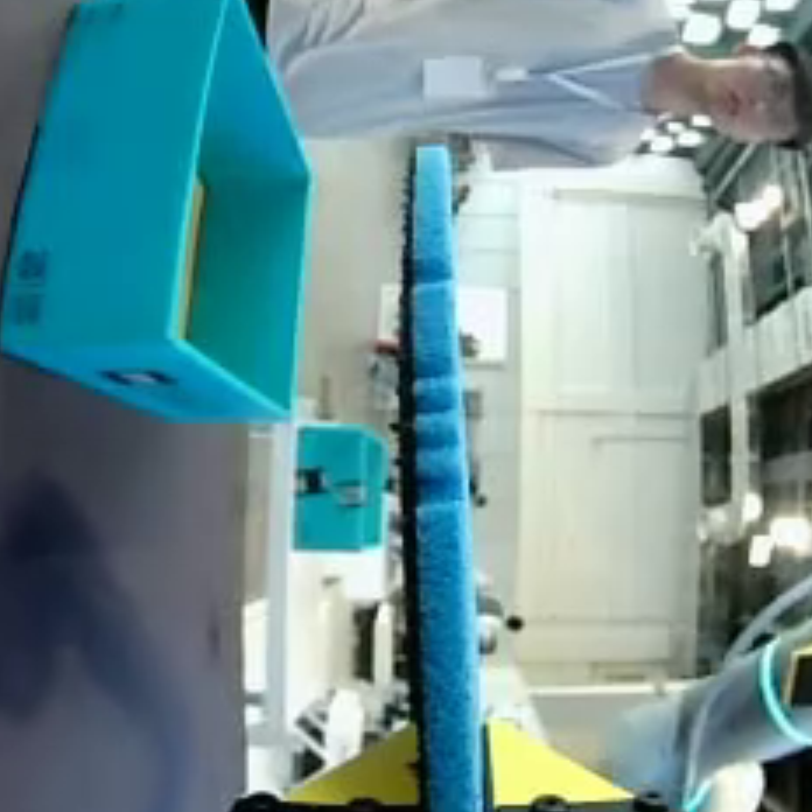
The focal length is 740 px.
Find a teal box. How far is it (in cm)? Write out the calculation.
Pixel: (337, 456)
Endpoints: (337, 552), (344, 426)
Size in pixels = sqrt((344 - 337)^2 + (552 - 426)^2) = 126 px
True size: about 28.9 cm
Distance = focal length * true size / size in pixels = 740 * 28.9 / 126 = 169.7 cm
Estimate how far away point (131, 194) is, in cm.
44.3
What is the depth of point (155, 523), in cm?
73.4
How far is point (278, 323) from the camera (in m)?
0.807
